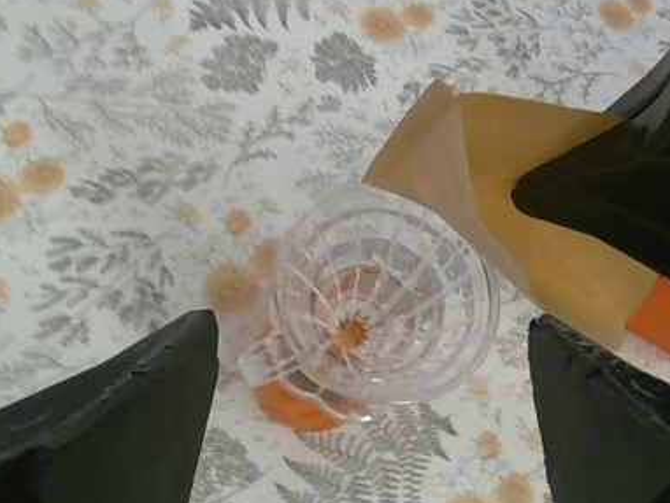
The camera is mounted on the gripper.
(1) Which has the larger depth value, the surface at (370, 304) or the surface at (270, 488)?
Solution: surface at (270, 488)
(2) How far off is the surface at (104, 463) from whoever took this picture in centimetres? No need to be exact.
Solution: 9
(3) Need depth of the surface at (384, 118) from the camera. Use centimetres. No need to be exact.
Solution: 59
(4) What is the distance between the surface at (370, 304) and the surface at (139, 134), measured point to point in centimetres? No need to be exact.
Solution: 27
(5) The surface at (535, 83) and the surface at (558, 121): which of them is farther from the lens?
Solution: surface at (535, 83)
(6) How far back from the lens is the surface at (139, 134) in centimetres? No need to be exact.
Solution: 54
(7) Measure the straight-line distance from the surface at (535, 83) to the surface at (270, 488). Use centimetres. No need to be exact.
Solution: 43
